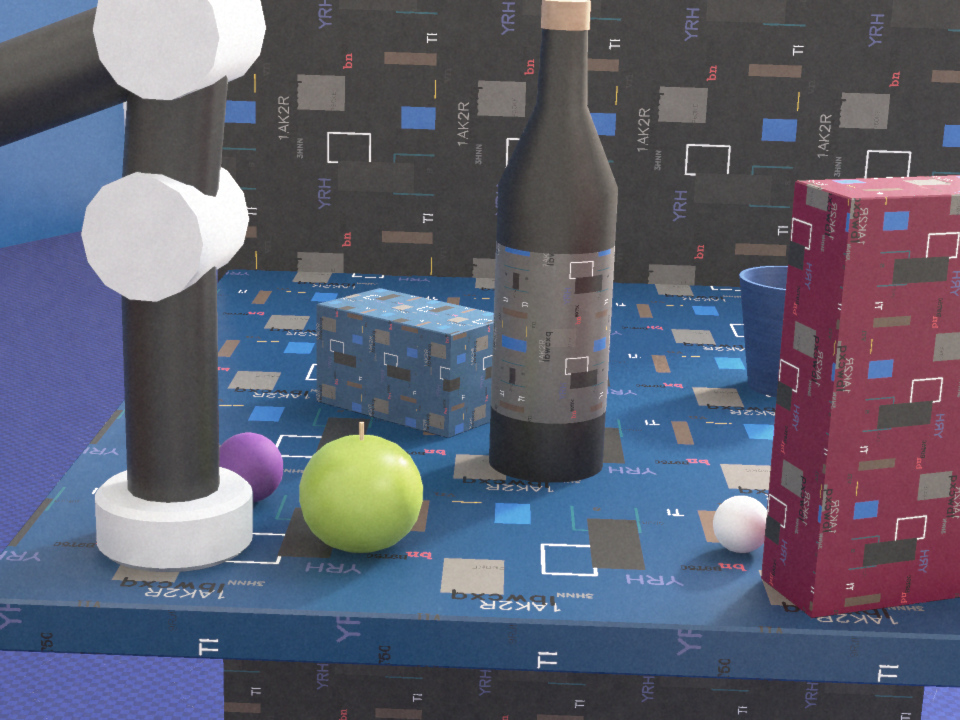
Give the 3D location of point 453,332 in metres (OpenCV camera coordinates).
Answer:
(-0.018, -0.019, 1.084)

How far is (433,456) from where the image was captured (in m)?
1.062

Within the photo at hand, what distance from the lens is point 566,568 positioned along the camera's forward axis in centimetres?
88.9

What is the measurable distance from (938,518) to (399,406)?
41.1 cm

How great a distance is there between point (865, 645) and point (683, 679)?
2.925 feet

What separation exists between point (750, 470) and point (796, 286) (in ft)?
0.837

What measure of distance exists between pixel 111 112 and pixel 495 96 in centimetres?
394.0

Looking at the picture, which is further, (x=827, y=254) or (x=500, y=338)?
(x=500, y=338)

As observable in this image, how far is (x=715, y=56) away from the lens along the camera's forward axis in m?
1.513

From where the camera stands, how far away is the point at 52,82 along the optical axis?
0.815 meters

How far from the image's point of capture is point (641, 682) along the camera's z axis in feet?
5.560

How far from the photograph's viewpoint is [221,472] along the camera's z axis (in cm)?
92.0

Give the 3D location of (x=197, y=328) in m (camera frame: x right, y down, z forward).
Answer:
(-0.152, -0.017, 0.852)

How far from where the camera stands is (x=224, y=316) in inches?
55.17

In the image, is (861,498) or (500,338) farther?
(500,338)

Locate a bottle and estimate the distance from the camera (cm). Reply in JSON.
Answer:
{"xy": [554, 273], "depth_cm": 98.3}

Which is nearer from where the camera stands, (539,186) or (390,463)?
(390,463)

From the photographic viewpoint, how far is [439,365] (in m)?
1.090
